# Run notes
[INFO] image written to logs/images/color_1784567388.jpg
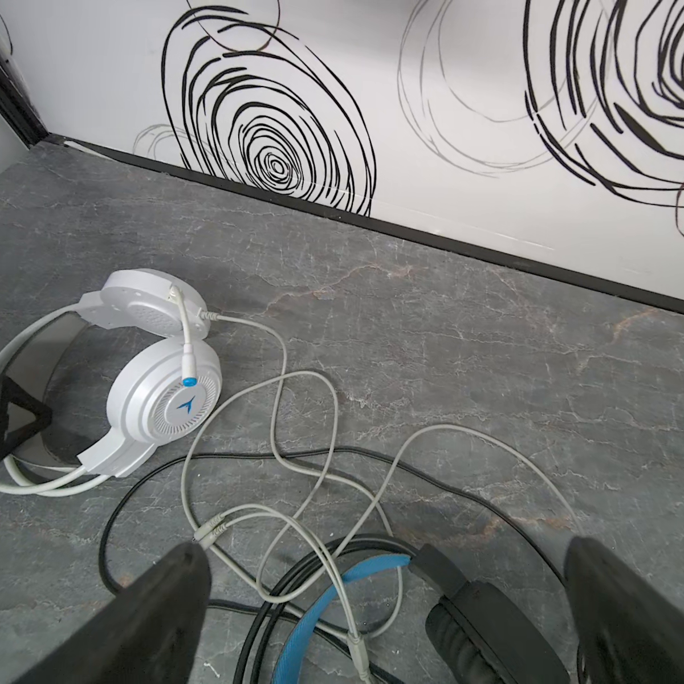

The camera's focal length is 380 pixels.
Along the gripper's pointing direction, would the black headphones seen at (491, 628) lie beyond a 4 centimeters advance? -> Yes.
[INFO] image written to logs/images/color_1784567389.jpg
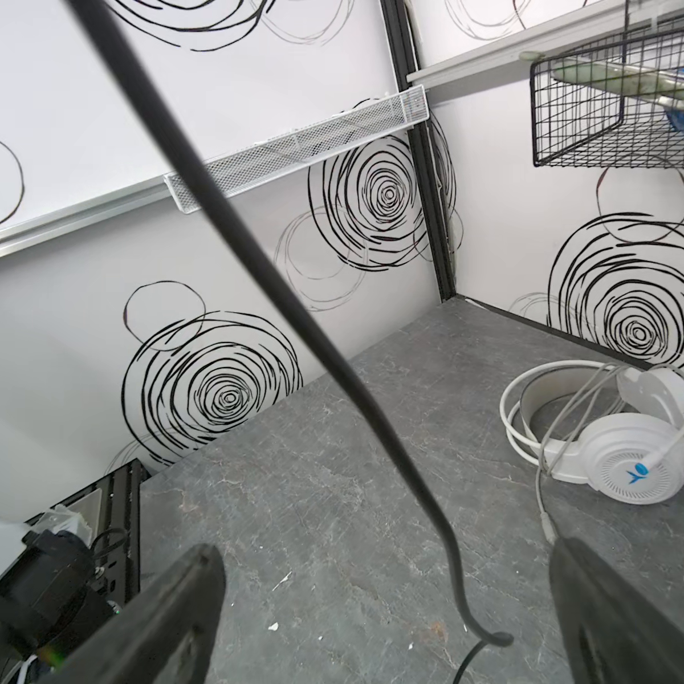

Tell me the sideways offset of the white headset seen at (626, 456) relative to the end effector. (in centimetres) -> right: 23
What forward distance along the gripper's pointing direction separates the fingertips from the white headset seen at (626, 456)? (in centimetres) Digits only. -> 22
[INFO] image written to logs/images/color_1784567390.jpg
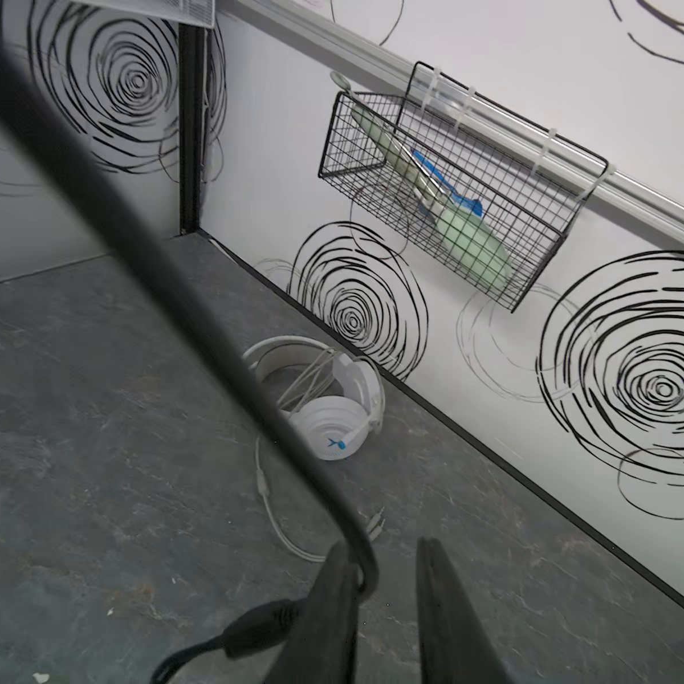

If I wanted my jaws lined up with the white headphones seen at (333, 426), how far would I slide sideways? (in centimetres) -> left: 6
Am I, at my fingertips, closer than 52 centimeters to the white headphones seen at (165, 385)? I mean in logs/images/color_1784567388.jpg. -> Yes.
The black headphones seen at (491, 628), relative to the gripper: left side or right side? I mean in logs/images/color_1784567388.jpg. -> right
